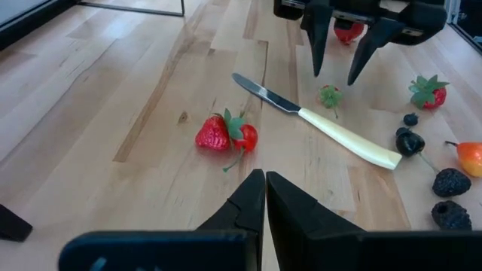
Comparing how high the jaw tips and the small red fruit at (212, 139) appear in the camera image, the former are lower.
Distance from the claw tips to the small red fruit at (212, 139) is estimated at 0.12 m.
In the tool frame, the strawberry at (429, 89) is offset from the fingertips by 0.21 m to the right, 0.01 m up and 0.20 m forward.
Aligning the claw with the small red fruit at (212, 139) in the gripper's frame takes 0.04 m to the left and 0.02 m down.
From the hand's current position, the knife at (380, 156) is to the right.
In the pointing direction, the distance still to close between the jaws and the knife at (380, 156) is 0.11 m.
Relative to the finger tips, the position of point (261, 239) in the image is lower.
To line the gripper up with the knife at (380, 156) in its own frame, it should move 0.12 m to the right and 0.04 m down.
